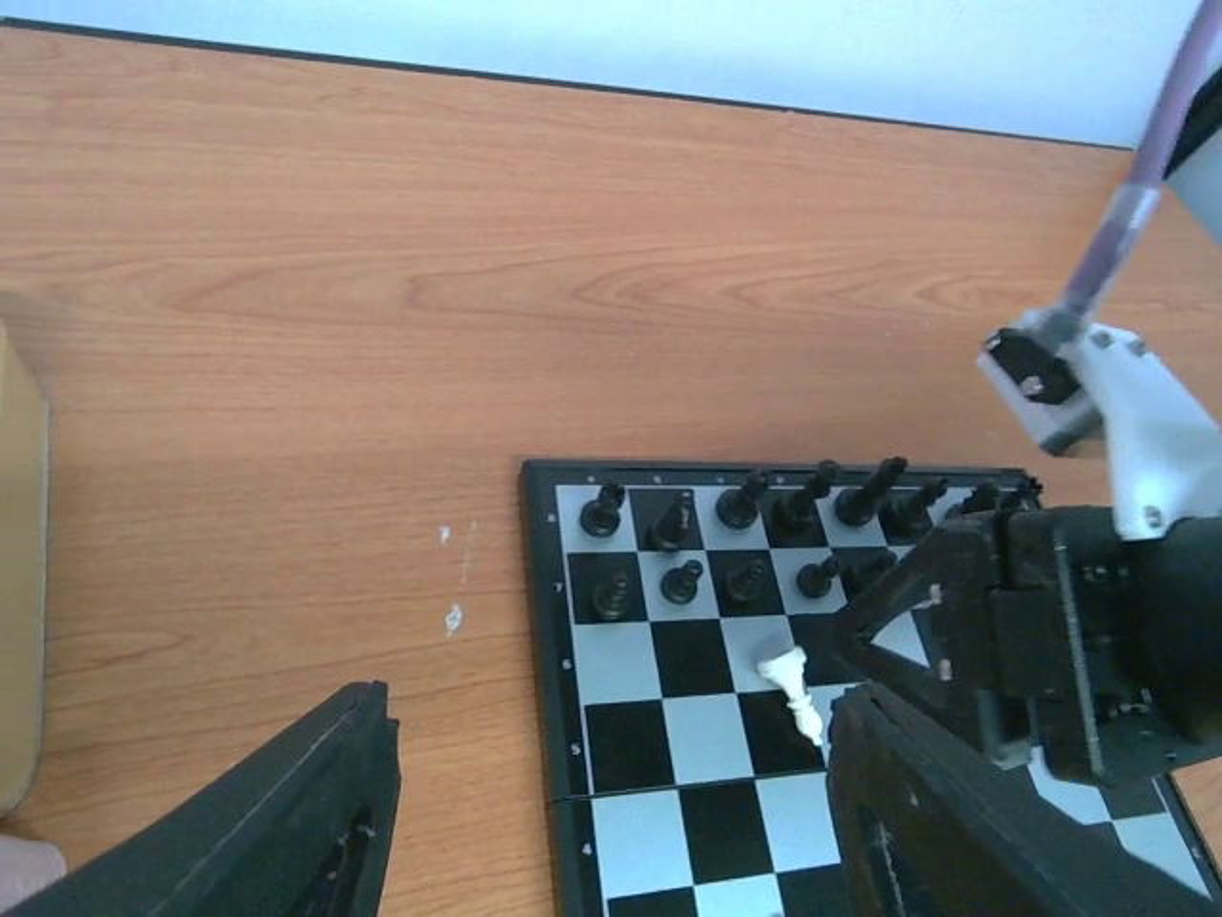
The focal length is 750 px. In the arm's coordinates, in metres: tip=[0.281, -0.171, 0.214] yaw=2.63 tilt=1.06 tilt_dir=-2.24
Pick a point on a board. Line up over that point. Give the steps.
Board: at (659, 767)
Where the gripper would land: (460, 883)
Offset right in the image ≈ 0.068 m
Offset up in the image ≈ 0.039 m
Image right, in the arm's axes = (cos(yaw), sin(yaw)) = (cos(2.63), sin(2.63)) = (-0.872, 0.490)
Image up, in the arm's axes = (-sin(yaw), cos(yaw)) = (-0.490, -0.872)
Move = offset right × image right + offset up × image up = 0.068 × (-0.872, 0.490) + 0.039 × (-0.490, -0.872) = (-0.078, -0.001) m
Target = tip + move = (0.281, -0.171) + (-0.078, -0.001) = (0.203, -0.172) m
Length of the move = √((-0.078)² + (-0.001)²) = 0.078 m
Lined up to begin with (within 0.02 m)? 0.078 ≥ 0.02, so no
